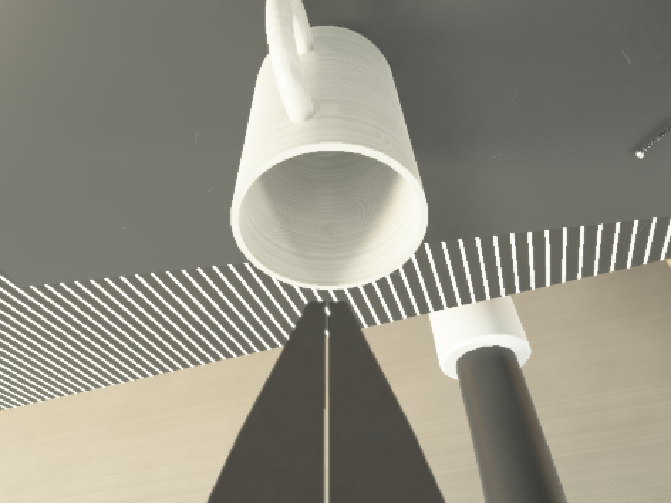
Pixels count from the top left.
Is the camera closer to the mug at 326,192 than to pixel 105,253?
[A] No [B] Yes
B
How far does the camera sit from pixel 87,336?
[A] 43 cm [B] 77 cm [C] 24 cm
A
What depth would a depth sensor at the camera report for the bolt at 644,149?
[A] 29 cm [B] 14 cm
A
